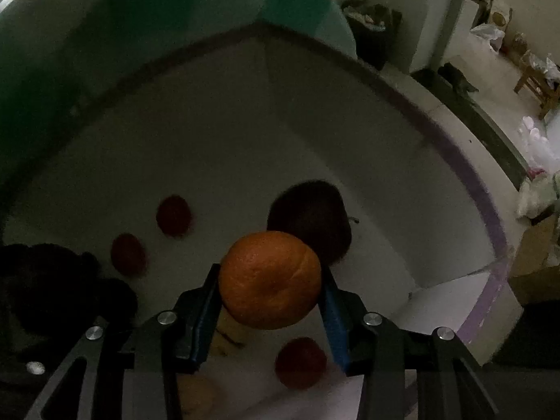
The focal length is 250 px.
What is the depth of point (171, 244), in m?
0.210
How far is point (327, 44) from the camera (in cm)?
14.2
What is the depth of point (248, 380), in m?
0.161
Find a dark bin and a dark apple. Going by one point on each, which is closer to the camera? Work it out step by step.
Dark bin: at (370, 29), depth ≈ 67.0 cm
Dark apple: at (311, 220), depth ≈ 15.3 cm
Comparison: 15.3 < 67.0
Closer: dark apple
